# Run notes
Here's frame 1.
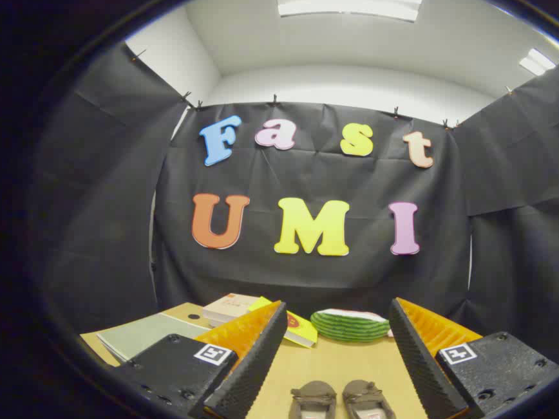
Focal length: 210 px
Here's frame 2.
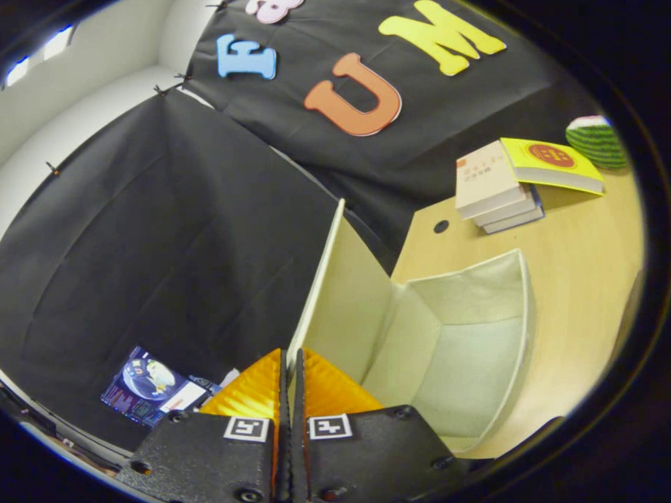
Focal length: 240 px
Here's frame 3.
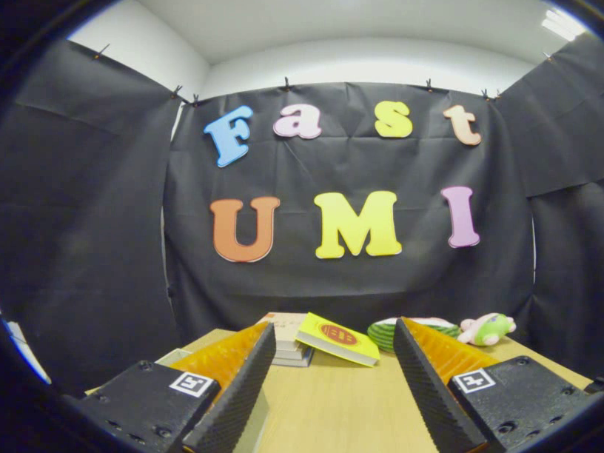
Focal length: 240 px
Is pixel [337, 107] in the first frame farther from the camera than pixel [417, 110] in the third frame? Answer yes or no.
yes

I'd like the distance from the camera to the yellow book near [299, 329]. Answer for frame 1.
59 centimetres

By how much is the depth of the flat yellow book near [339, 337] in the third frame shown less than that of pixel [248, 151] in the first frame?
57 centimetres

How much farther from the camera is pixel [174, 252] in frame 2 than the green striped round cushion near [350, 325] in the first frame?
18 centimetres

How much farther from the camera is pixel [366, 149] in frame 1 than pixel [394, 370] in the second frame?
78 centimetres

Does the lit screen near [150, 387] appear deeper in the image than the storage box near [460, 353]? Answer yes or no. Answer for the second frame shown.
yes

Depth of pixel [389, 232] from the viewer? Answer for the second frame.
114 centimetres

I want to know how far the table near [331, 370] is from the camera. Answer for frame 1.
38 centimetres

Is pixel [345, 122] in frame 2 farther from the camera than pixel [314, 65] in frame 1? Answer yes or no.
no

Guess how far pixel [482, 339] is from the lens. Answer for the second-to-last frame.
35 centimetres

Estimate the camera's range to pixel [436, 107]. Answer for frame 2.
59 centimetres

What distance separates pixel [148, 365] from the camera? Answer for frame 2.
52 centimetres

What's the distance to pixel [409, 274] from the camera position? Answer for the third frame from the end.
88 centimetres

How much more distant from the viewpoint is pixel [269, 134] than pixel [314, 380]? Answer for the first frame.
86 centimetres

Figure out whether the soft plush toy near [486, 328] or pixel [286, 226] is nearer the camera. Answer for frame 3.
the soft plush toy near [486, 328]

